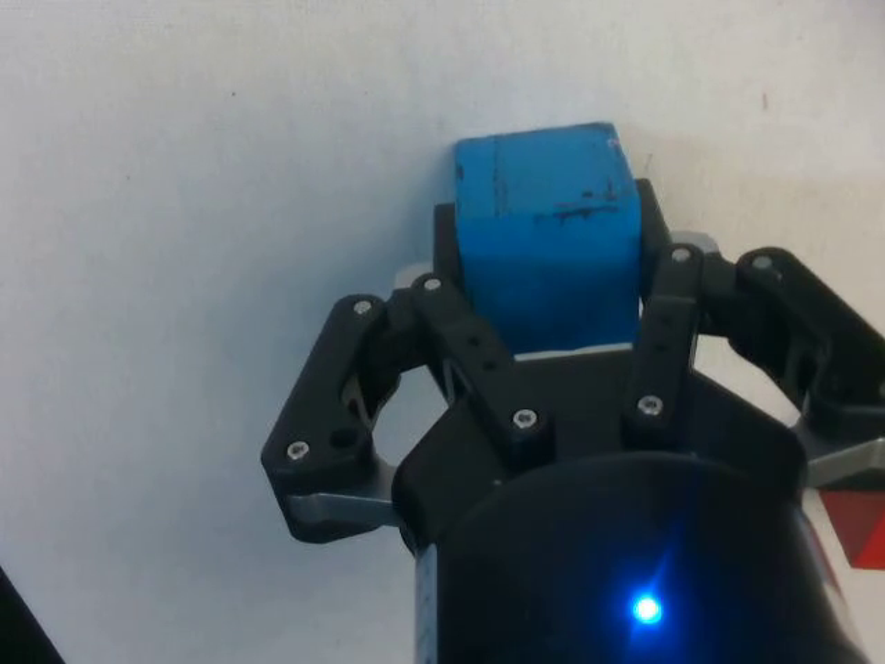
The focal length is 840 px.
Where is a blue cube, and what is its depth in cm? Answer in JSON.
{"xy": [542, 195], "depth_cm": 22.9}
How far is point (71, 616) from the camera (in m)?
0.426
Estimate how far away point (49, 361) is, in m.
0.324
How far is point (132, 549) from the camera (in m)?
0.393
